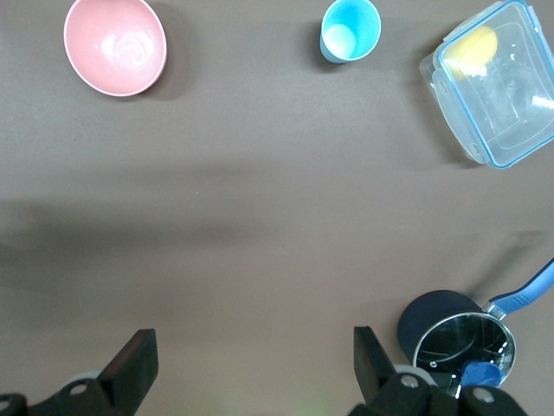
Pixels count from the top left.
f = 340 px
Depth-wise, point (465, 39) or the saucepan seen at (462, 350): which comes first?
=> point (465, 39)
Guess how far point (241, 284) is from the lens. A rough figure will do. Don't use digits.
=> fifty-nine centimetres
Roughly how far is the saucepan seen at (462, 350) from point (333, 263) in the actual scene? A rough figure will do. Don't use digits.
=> twenty-eight centimetres
